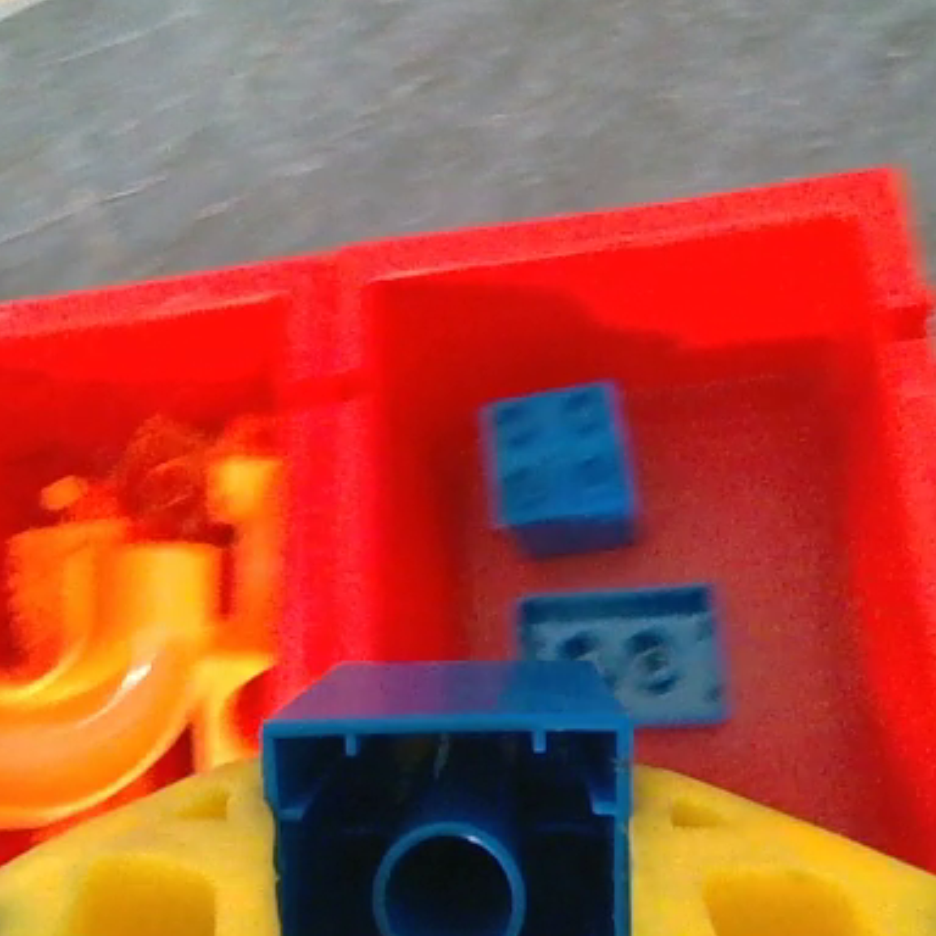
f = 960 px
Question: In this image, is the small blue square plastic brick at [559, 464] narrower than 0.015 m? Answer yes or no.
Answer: no

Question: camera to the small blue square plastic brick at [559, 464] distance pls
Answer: That's 22.5 cm.

